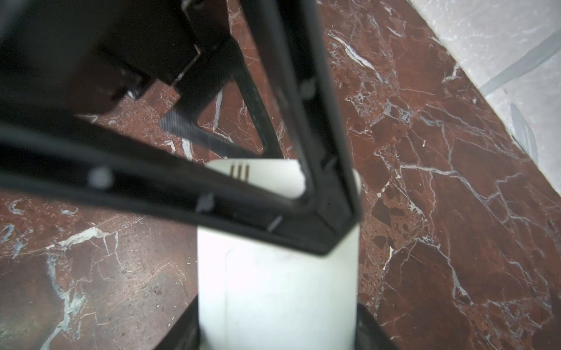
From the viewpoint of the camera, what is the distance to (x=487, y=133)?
303 mm

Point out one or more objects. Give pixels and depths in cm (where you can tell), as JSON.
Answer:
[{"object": "remote control", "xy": [273, 273]}, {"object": "red marble counter", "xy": [440, 181], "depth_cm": 26.6}]

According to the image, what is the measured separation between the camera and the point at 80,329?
6.90 inches

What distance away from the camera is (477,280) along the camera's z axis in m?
0.226

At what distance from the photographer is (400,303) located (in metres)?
0.209

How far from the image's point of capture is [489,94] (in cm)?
35.1

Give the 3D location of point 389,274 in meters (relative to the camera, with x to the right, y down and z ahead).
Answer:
(0.128, 0.101, 0.218)

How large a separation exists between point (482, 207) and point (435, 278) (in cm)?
12.1

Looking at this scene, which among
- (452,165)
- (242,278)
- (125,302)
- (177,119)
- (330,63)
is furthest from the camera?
(330,63)

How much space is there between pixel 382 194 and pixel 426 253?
7.6 centimetres

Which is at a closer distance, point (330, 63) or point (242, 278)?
point (242, 278)

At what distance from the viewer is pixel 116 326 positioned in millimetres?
178

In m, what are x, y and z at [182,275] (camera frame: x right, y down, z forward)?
(-0.090, 0.092, 0.197)

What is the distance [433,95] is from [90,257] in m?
0.498

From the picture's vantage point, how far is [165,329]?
0.181 m

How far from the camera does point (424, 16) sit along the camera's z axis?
393 mm

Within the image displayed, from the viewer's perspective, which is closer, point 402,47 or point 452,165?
point 452,165

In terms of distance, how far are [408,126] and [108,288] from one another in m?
0.409
